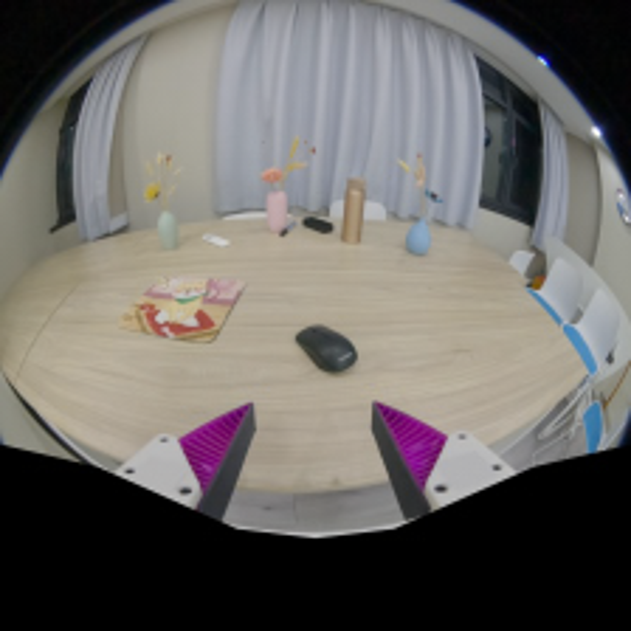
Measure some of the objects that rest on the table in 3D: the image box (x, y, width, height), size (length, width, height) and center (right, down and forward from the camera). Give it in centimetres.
black computer mouse: [296, 324, 62, 48], [9.0, 5.0, 3.2], [1.5, 5.3, 37.6] cm

